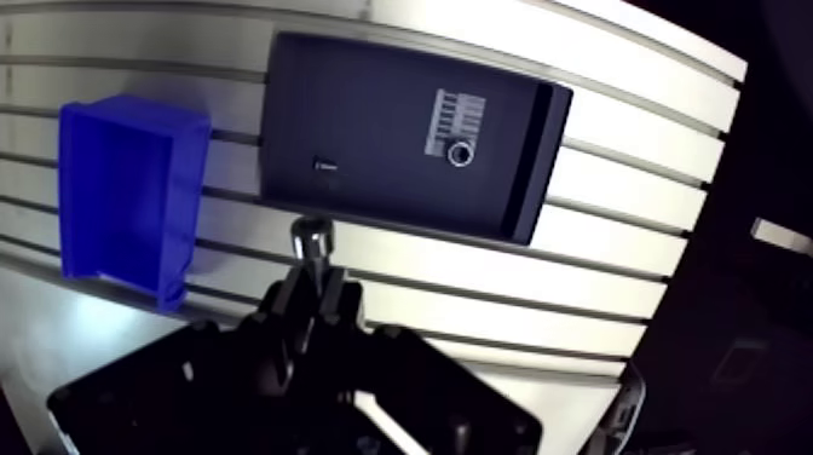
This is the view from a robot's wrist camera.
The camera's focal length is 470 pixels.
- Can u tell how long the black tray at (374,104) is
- 209 millimeters
